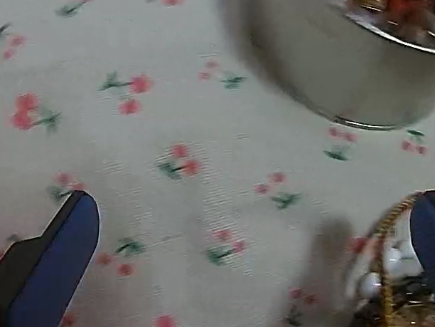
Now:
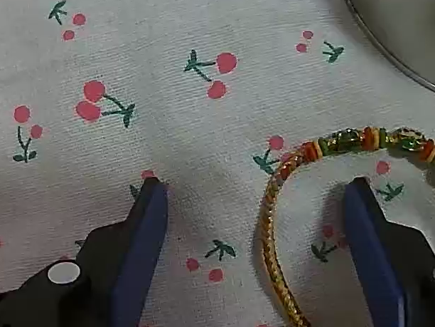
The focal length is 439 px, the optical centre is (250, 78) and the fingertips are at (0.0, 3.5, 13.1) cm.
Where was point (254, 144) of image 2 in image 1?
[161, 154]
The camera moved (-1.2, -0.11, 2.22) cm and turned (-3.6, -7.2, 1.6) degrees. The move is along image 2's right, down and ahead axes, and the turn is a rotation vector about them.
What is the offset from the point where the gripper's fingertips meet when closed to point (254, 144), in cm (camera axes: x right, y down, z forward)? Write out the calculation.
Match in image 1: (161, 154)
Lens distortion: too large to triangulate
Depth ≈ 12.2 cm
Right of the camera = (x - centre x) × depth / focal length = (254 - 250) × 12.2 / 439 = 0.1 cm
Down from the camera = (y - centre y) × depth / focal length = (144 - 78) × 12.2 / 439 = 1.8 cm
Offset = (right, down, depth) - fingertips = (0.1, 1.8, 12.2) - (0.0, 3.5, 13.1) = (0.1, -1.7, -0.9) cm
Between the fingers? maybe
